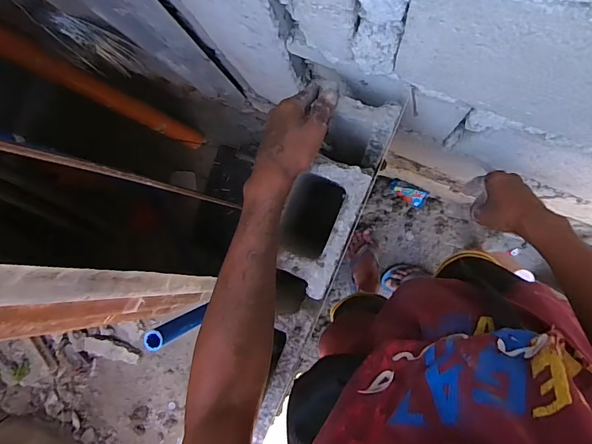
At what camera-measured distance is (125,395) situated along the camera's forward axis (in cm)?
150.5

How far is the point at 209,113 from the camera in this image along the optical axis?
4.296ft

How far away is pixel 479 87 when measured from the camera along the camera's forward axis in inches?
14.58

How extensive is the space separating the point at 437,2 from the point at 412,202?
3.480 ft

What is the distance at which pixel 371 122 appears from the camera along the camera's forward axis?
18.17 inches

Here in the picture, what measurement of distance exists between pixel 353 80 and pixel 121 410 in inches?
58.56

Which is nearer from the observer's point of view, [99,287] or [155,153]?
[99,287]

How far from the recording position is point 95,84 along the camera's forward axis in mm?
995

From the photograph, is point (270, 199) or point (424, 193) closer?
point (270, 199)

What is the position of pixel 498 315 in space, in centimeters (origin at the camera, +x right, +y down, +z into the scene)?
(22.7, 10.5, 47.7)

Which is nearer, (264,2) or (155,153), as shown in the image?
(264,2)

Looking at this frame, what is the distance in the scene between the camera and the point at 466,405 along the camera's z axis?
29.4 centimetres

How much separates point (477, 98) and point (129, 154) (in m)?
1.209

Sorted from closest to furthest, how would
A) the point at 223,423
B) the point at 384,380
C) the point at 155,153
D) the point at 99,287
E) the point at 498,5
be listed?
the point at 498,5, the point at 223,423, the point at 384,380, the point at 99,287, the point at 155,153

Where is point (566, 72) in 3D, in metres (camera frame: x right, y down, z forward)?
(0.179, -0.099, 0.282)

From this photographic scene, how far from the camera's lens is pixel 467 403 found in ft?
0.966

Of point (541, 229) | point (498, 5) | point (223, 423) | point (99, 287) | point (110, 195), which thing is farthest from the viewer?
point (110, 195)

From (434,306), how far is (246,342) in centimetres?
25.0

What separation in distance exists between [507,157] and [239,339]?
41.1cm

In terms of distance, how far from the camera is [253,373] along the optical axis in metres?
0.389

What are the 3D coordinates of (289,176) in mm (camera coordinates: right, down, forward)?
(-6, -44, 415)

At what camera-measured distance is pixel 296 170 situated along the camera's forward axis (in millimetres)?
419

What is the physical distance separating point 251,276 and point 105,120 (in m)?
1.100
